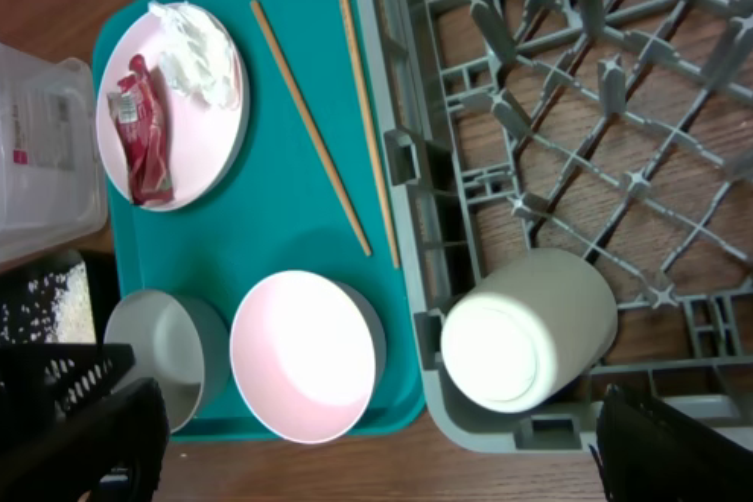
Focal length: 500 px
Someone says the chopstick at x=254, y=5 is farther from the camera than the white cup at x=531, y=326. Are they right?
yes
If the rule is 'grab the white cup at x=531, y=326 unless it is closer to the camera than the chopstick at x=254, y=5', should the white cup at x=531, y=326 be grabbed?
no
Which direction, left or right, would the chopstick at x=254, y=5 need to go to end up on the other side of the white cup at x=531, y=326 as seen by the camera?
right
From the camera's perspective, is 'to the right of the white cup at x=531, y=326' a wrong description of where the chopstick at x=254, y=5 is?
yes
